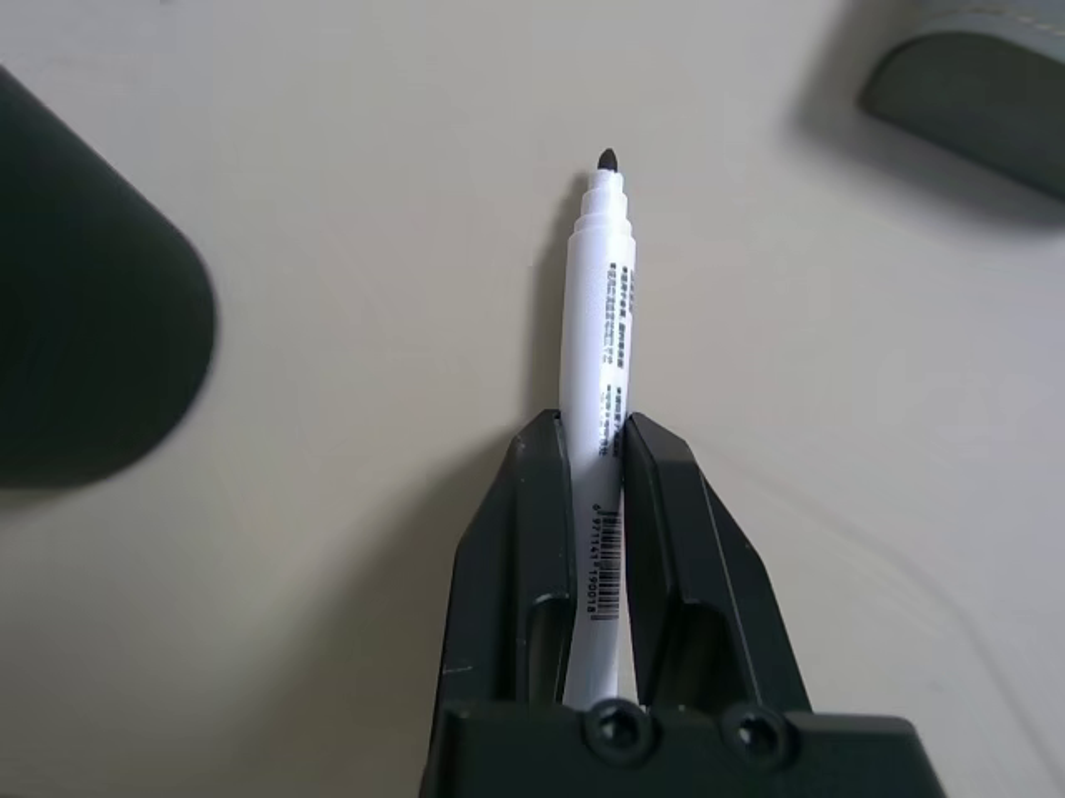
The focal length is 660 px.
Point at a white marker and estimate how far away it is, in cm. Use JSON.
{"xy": [601, 265], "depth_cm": 12.4}
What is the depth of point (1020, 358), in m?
0.138
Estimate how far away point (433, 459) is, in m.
0.135
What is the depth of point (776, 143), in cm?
14.5
